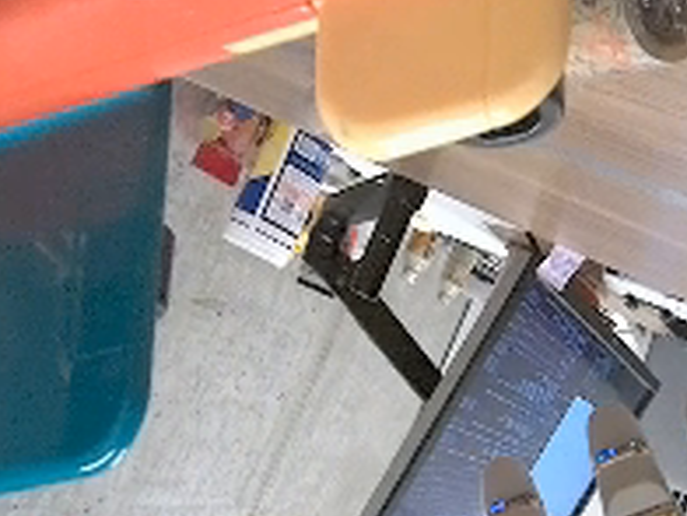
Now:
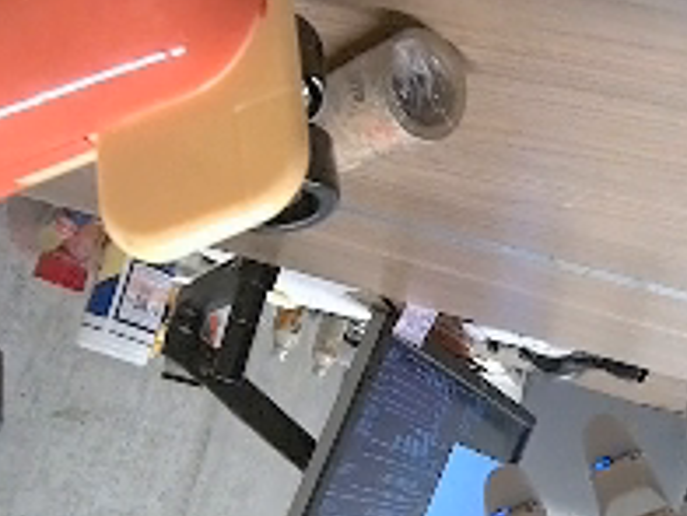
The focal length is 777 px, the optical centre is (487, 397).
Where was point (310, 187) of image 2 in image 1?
[548, 94]
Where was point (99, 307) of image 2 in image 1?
[248, 203]
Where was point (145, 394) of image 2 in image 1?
[278, 296]
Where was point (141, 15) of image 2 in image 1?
out of view
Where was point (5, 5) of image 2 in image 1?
out of view
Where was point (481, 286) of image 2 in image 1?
[643, 237]
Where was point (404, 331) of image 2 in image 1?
[548, 274]
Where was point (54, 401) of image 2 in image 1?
[196, 289]
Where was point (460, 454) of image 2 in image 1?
[579, 407]
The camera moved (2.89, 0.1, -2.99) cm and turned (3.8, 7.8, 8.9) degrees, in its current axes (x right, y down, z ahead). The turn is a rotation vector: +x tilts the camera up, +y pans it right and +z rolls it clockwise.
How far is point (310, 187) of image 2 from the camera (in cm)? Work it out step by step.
Match in image 1: (548, 94)
Lens distortion: small, but non-square pixels can throw off triangulation
Estimated depth ~ 24.2 cm
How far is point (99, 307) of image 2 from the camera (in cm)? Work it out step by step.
Match in image 1: (248, 203)
Lens distortion: small, but non-square pixels can throw off triangulation
Estimated depth ~ 117.9 cm
